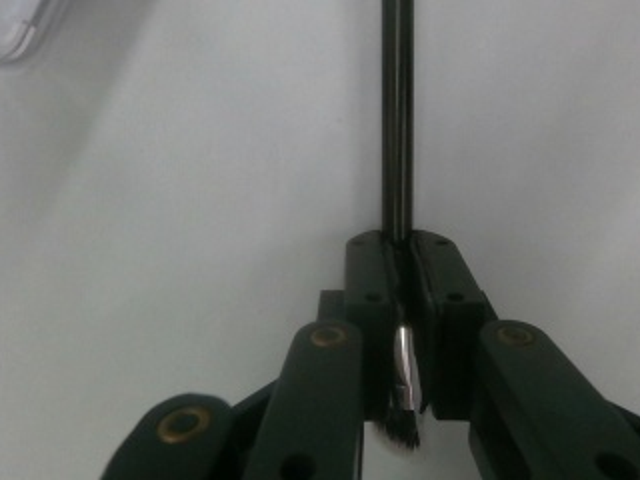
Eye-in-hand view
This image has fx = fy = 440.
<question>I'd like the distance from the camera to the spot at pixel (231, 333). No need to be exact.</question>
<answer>11 cm</answer>
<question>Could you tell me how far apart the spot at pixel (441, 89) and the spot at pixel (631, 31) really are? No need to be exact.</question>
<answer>5 cm</answer>
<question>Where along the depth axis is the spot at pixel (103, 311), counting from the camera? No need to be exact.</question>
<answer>11 cm</answer>
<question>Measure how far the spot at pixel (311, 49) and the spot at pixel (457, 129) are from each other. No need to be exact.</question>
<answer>4 cm</answer>
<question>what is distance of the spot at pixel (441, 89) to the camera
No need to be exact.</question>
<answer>11 cm</answer>
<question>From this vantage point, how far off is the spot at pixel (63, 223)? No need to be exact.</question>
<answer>11 cm</answer>
